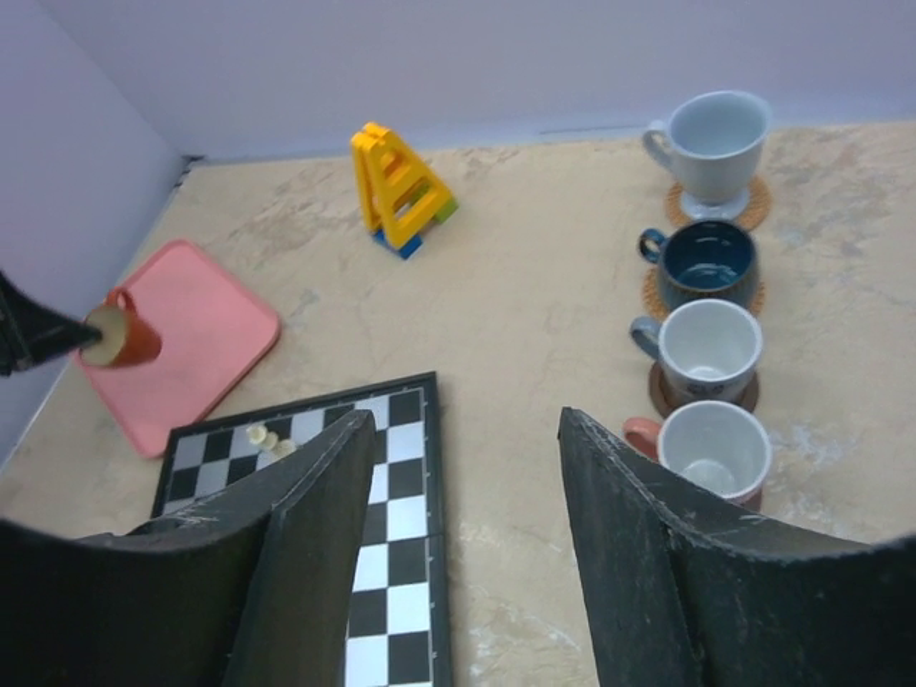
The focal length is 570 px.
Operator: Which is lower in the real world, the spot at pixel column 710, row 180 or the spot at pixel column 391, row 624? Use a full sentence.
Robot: Of the spot at pixel column 710, row 180 and the spot at pixel column 391, row 624, the spot at pixel column 391, row 624 is lower.
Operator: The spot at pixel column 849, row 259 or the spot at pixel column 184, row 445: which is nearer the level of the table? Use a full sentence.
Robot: The one that's lower is the spot at pixel column 849, row 259.
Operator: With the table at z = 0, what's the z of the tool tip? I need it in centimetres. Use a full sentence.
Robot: The tool tip's height over the table is 34.4 centimetres.
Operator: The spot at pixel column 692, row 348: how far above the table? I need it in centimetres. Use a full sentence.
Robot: Relative to the table, the height of the spot at pixel column 692, row 348 is 6.8 centimetres.
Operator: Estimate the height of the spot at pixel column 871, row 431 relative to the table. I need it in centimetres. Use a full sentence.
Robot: Measured up from the table, the spot at pixel column 871, row 431 is at 0.0 centimetres.
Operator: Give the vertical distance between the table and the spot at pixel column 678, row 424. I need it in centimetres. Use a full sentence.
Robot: The spot at pixel column 678, row 424 is 8.7 centimetres above the table.
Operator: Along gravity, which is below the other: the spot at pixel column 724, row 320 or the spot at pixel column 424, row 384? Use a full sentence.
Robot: The one that's lower is the spot at pixel column 424, row 384.
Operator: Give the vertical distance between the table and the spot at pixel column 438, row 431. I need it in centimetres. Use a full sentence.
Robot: Relative to the table, the height of the spot at pixel column 438, row 431 is 2.0 centimetres.
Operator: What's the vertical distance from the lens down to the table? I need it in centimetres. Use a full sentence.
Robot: The camera is 47.5 centimetres above the table.
